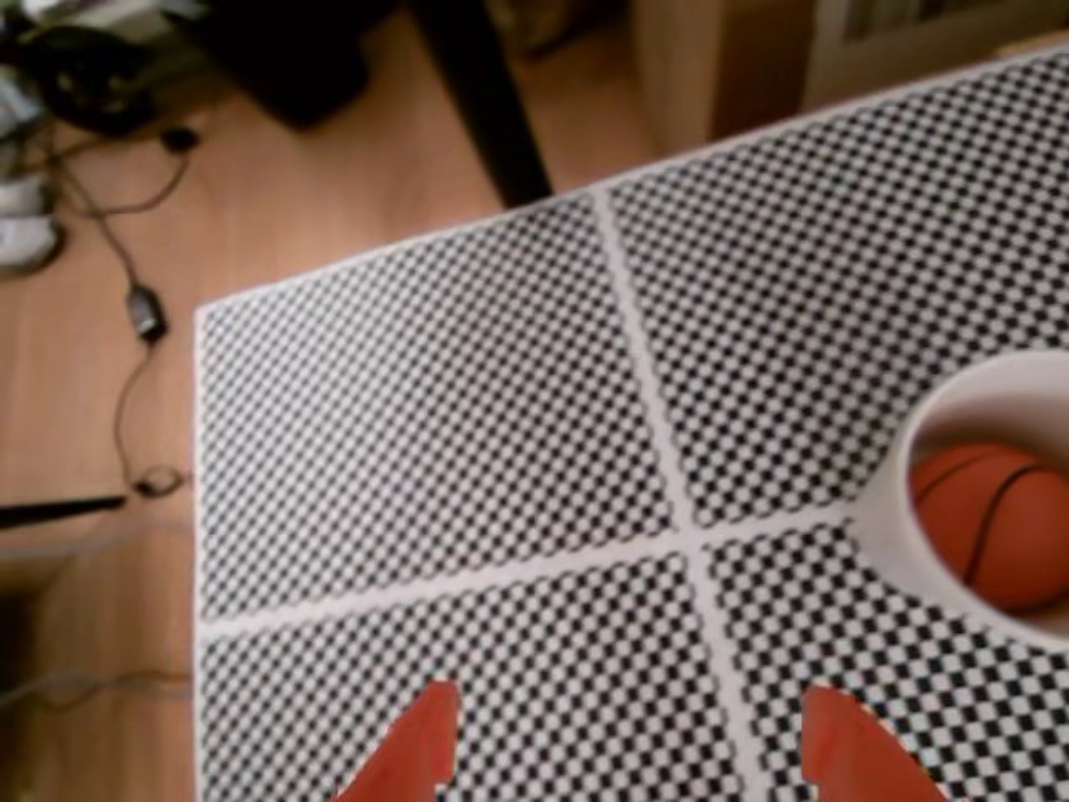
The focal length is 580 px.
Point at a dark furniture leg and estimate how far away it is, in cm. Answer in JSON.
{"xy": [485, 99], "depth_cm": 29.2}
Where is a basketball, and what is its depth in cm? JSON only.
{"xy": [1001, 523], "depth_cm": 19.3}
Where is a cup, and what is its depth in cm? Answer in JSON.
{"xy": [899, 542], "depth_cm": 19.2}
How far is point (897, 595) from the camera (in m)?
0.260
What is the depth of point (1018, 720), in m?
0.235
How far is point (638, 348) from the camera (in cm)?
30.9
